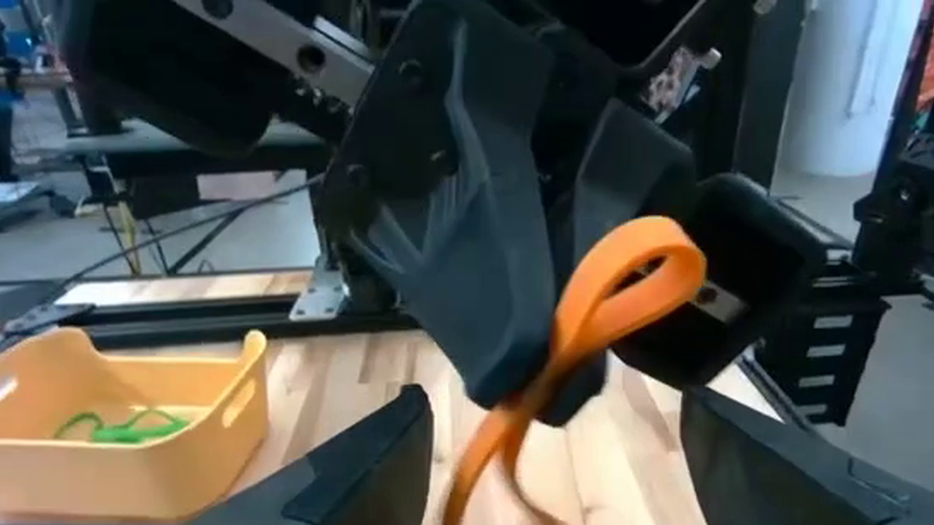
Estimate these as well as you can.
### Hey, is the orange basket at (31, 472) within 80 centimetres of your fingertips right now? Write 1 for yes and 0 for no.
1

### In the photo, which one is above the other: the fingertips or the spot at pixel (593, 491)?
the fingertips

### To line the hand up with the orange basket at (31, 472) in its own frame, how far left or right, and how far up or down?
31.1 centimetres left, then 15.7 centimetres down

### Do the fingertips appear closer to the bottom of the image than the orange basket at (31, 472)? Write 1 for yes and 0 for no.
0

